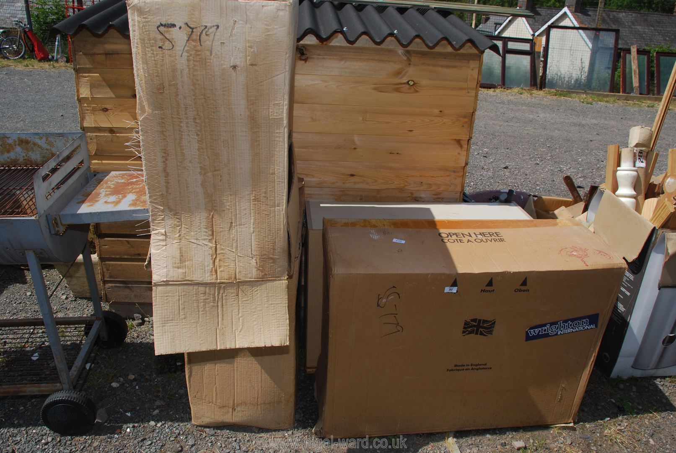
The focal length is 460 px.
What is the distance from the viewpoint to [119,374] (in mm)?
2916

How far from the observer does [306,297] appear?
2820 millimetres

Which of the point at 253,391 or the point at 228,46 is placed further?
the point at 253,391

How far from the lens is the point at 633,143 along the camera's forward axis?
2828 millimetres

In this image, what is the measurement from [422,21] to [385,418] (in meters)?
2.57

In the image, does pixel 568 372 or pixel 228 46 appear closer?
pixel 228 46

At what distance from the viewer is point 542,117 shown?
10.5 m

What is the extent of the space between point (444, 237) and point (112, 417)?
82.8 inches

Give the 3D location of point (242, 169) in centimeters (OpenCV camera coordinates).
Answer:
(-34, -20, 164)

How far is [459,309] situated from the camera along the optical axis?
86.7 inches

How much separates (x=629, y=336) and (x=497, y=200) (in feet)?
4.31

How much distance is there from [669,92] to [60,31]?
149 inches

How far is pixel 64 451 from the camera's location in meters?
2.39

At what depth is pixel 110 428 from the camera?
2.53 meters

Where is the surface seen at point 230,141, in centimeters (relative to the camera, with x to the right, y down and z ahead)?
(-37, -29, 160)

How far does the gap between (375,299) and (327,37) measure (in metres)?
1.60

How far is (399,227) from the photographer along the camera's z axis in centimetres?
248

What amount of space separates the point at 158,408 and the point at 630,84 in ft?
51.9

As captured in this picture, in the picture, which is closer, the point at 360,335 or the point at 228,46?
the point at 228,46

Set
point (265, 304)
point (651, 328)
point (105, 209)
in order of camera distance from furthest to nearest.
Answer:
point (651, 328), point (105, 209), point (265, 304)

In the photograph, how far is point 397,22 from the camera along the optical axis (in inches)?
122

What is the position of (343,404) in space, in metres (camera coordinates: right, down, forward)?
(0.03, 0.91, 2.35)

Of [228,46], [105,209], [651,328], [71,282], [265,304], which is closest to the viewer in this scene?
[228,46]
